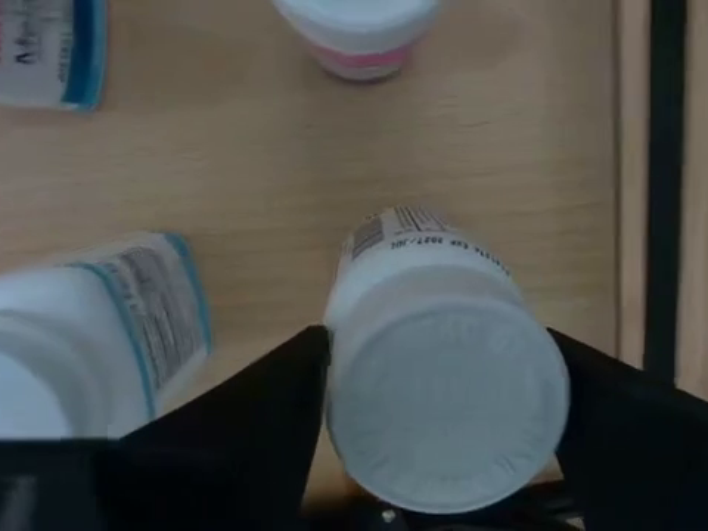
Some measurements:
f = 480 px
What is the depth value of the cap seen at column 348, row 413? No need to be exact.
Answer:
About 80 mm from the camera.
Which object, the white medicine bottle seen at column 446, row 390 or the spot at column 151, row 55, has more distance to the camera?
Answer:
The spot at column 151, row 55, it's more distant.
How far from the camera would you say the spot at column 5, row 114 is? No need to be exact.
Answer:
Looks like 166 mm.
The spot at column 555, row 431 — depth? No need to be exact.
Answer:
Roughly 80 mm.
I'd like to know the distance between the cap seen at column 348, row 413 and the white medicine bottle seen at column 446, row 390. No need to be exact.
Answer:
Straight line: 17 mm.
